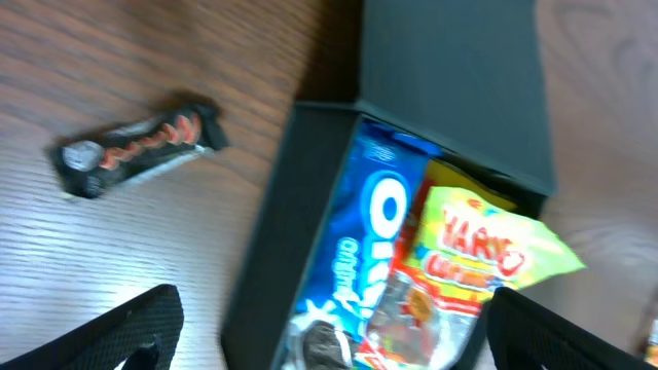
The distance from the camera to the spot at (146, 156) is 181 millimetres.
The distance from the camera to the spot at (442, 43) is 210 millimetres.
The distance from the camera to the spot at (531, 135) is 254 millimetres.
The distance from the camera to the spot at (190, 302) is 228 millimetres.
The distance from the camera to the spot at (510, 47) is 268 millimetres.
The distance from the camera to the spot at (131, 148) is 176 millimetres.
